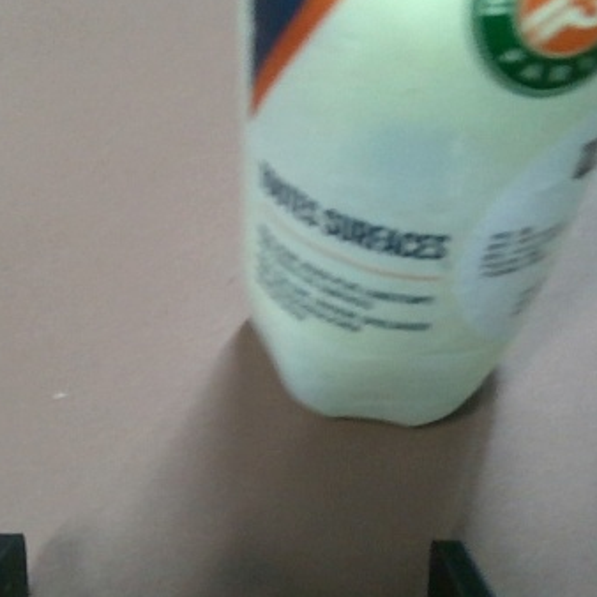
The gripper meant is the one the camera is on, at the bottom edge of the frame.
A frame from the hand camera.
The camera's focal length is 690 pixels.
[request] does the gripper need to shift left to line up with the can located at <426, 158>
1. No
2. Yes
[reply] 1
